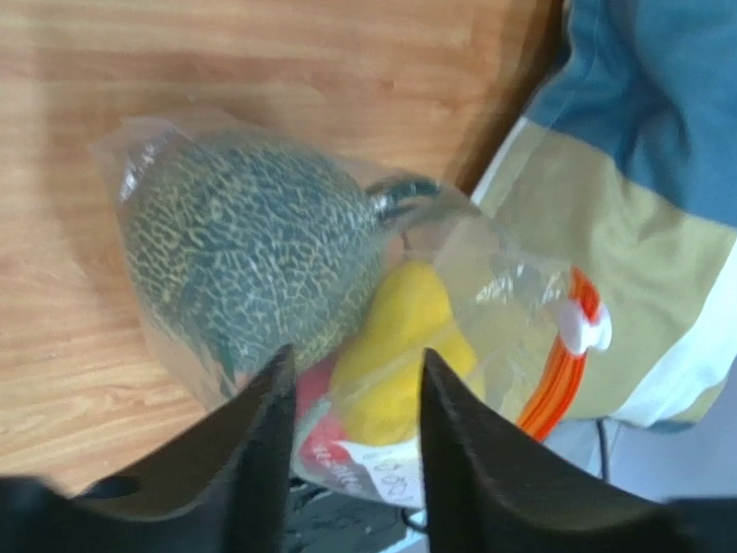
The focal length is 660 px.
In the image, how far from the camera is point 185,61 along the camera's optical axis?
1.083ft

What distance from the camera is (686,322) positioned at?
45.7 centimetres

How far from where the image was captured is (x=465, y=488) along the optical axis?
0.084 metres

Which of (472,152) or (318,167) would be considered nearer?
(318,167)

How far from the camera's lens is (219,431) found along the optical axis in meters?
0.096

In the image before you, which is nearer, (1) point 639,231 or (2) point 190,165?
(2) point 190,165

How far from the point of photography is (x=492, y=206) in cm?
46.5

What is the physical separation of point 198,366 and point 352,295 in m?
0.077

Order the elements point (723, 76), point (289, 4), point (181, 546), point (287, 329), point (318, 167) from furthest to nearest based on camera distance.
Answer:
point (723, 76)
point (289, 4)
point (318, 167)
point (287, 329)
point (181, 546)

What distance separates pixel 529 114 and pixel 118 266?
0.956 feet

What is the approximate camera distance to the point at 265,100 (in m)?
0.367

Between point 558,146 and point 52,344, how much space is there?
33.7 centimetres

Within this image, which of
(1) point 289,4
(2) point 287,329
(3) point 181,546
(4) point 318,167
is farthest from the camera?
(1) point 289,4

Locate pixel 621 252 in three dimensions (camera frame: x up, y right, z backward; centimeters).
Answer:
(1.6, 16.8, -43.7)

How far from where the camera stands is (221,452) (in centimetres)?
8.7

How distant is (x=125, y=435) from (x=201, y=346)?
163mm

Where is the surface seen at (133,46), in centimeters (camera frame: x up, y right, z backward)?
(11.0, -11.2, -31.1)

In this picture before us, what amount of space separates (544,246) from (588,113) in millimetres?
95

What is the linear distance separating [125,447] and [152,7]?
250mm

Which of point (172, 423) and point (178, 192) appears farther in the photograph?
point (172, 423)

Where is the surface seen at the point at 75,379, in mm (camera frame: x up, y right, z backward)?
(-57, -160, -356)

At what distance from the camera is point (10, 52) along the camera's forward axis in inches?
11.01

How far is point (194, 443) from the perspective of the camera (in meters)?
0.091
